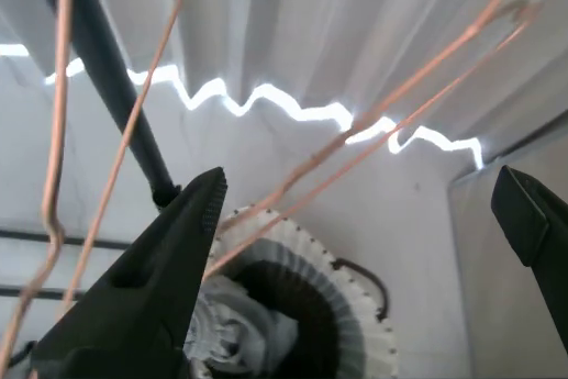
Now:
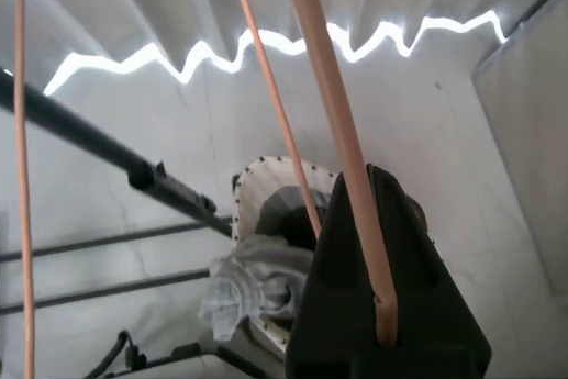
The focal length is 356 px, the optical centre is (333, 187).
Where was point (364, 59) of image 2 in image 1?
[358, 144]
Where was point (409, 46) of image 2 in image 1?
[400, 146]
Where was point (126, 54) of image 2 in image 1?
[145, 67]
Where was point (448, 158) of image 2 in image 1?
[411, 255]
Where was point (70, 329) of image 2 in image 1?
out of view
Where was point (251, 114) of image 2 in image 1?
[242, 159]
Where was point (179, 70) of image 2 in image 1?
[190, 97]
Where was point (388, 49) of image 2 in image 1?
[381, 143]
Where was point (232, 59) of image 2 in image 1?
[241, 104]
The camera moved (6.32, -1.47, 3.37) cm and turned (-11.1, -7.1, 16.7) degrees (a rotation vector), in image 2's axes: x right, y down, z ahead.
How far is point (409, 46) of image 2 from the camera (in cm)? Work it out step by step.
Match in image 1: (400, 146)
Lens distortion: small
Without the rotation = (400, 146) rotated by (11.1, 7.1, -16.7) degrees = (424, 46)
Shift in x = 424 - 409 = 15 px
Pixels from centre = 424 - 333 = 91 px
Depth = (focal length * move right - pixels from centre * move ahead) / shift = (356 * 6.32 - 91 * 3.37) / 15 = (2249.92 - 306.67) / 15 = 1943.25 / 15 = 129.6 cm
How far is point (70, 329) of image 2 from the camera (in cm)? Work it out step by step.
Match in image 1: out of view, so can't triangulate
Depth: about 98.2 cm
